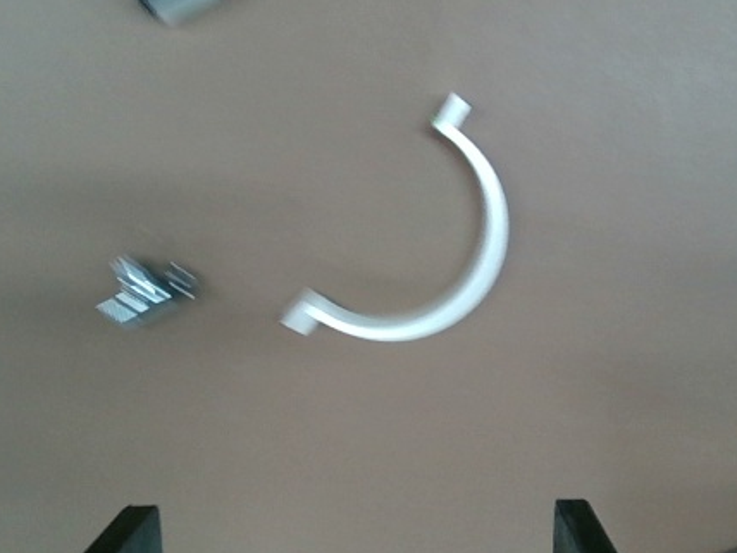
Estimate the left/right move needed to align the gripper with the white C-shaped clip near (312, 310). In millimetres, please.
Probably 54 mm left.
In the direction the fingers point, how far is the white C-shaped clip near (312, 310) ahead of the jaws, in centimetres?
Roughly 30.9 cm.
